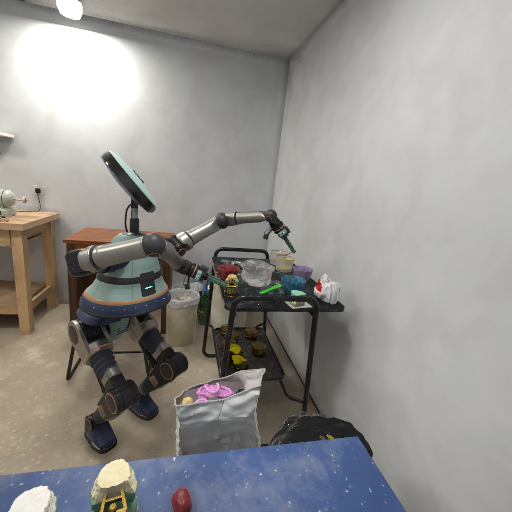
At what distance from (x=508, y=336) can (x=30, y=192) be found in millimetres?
3243

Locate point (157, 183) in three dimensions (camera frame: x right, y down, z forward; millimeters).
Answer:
(-917, -675, 2737)

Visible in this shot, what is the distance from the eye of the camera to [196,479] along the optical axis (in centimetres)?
53.9

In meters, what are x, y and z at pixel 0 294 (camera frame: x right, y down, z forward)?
(-2.045, 0.308, 2.353)

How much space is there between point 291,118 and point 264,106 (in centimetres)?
34.7

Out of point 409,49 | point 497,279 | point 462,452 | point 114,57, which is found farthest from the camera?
point 114,57

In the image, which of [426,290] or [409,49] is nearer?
[426,290]

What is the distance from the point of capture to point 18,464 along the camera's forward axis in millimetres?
1319

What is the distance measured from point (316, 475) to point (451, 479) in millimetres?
685

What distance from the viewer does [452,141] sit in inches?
39.12

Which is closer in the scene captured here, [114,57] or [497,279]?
[497,279]

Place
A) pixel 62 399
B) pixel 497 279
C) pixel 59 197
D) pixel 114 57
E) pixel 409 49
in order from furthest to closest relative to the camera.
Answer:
pixel 59 197 → pixel 114 57 → pixel 62 399 → pixel 409 49 → pixel 497 279

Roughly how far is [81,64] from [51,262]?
5.499ft

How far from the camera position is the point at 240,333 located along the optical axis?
2076 mm

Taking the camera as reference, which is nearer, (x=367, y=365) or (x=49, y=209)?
(x=367, y=365)

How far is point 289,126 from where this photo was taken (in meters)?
2.63

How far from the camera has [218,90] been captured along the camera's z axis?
264.4 centimetres

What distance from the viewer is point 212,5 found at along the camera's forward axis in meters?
1.98

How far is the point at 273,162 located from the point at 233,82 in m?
0.79

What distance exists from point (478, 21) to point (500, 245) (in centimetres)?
71.4

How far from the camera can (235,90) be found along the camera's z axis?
8.775ft

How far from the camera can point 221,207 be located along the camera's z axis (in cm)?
292.4

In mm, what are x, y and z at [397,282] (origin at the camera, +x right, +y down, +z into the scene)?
(585, 110, 1215)
